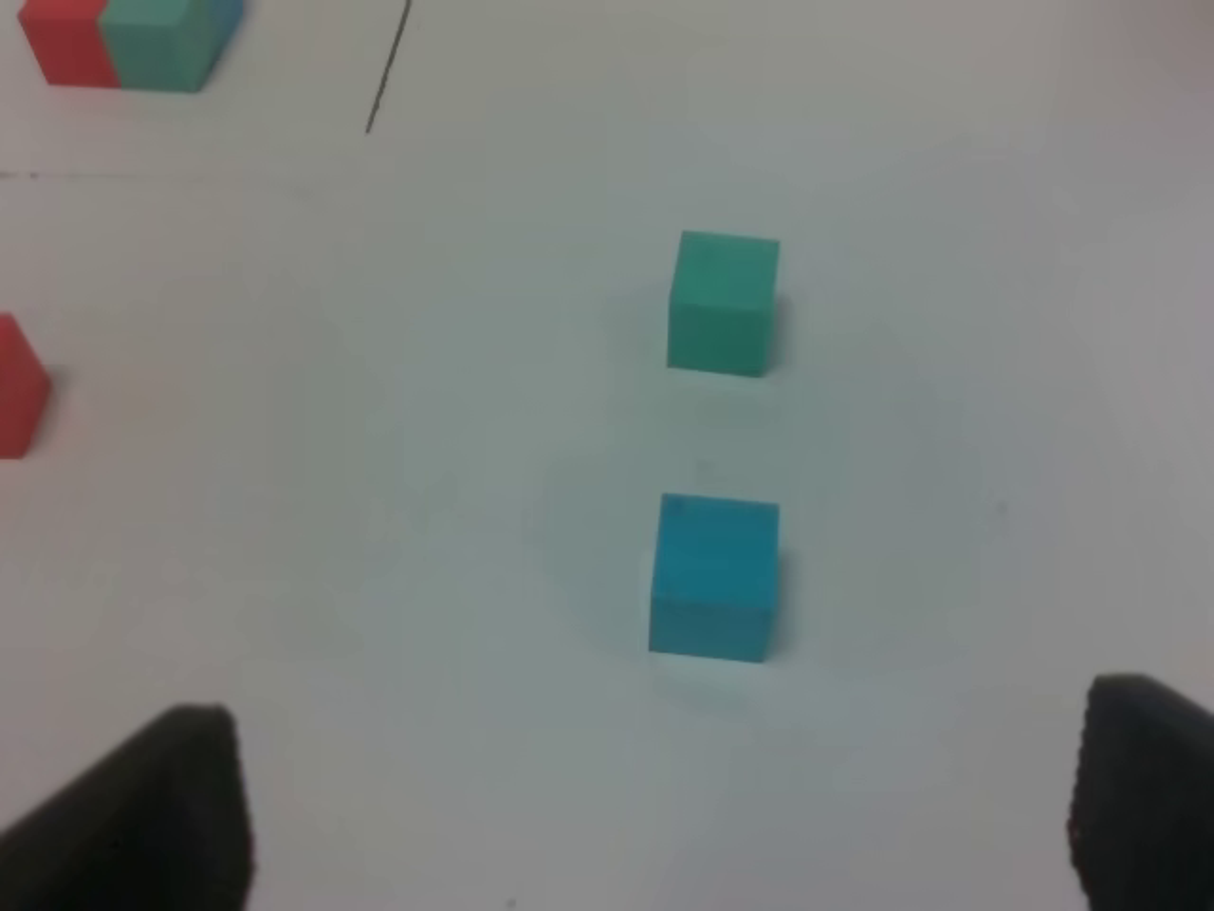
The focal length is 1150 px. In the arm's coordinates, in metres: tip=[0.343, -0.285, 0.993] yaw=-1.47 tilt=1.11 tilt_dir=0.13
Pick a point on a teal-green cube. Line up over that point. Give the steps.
Teal-green cube: at (725, 298)
Spot straight below the gripper: below the image
Error right in the image ≈ 0.045 m
Error up in the image ≈ 0.296 m
Image right, in the arm's axes = (cos(yaw), sin(yaw)) = (cos(-1.47), sin(-1.47)) = (0.101, -0.995)
Image up, in the arm's axes = (-sin(yaw), cos(yaw)) = (0.995, 0.101)
Move = error right × image right + error up × image up = 0.045 × (0.101, -0.995) + 0.296 × (0.995, 0.101) = (0.299, -0.015) m
Target = tip + move = (0.343, -0.285) + (0.299, -0.015) = (0.642, -0.300) m
Length of the move = √(0.299² + (-0.015)²) = 0.299 m
Lined up to begin with (within 0.02 m)? 0.299 ≥ 0.02, so no
